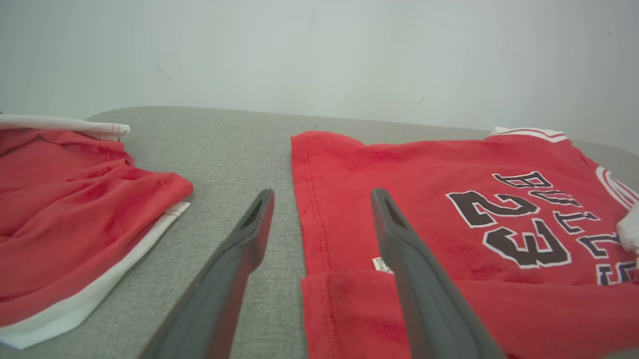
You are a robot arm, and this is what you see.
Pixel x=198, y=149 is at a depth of 10.4 inches.
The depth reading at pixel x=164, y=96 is 20.1 inches.
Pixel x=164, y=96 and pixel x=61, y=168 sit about 15.1 inches from each other.
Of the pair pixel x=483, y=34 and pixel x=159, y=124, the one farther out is pixel x=483, y=34.
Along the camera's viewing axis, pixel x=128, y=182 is 6.7 inches out.
